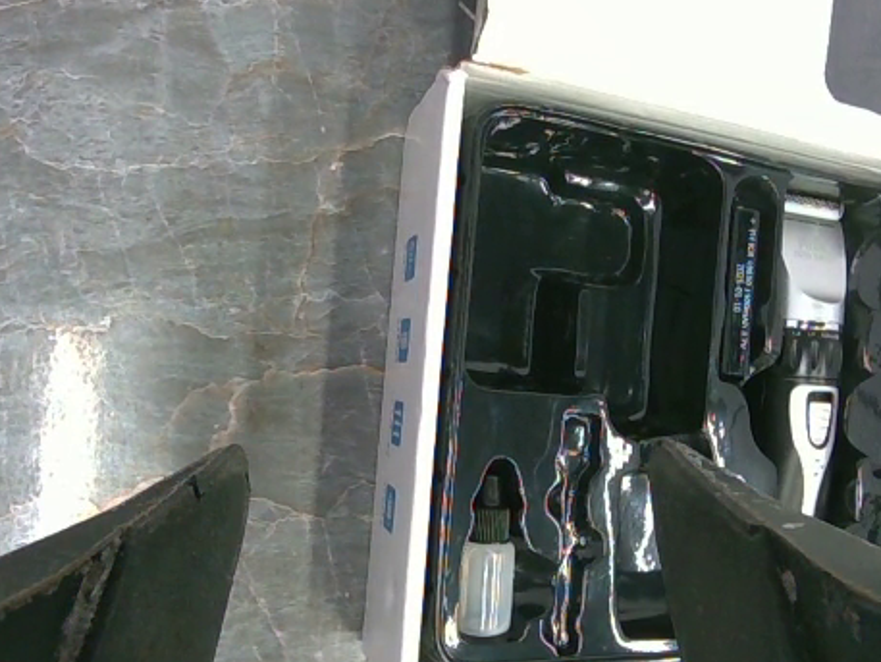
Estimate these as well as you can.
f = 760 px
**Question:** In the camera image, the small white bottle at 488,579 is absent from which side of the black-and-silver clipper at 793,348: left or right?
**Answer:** Right

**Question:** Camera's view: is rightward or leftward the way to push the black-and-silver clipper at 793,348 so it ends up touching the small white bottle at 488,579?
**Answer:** Leftward

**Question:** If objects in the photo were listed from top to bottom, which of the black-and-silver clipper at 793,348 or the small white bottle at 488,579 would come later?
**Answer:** The small white bottle

